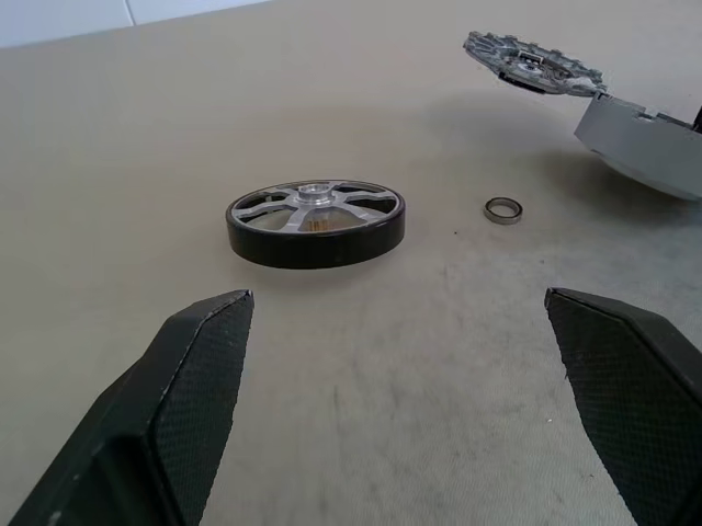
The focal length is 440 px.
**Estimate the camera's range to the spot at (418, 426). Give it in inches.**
5.7

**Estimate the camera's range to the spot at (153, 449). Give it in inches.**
2.3

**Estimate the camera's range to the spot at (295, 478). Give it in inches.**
5.2

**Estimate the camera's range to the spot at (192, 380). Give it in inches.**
2.7

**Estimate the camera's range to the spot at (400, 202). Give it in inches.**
8.0

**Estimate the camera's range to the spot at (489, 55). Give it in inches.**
10.5

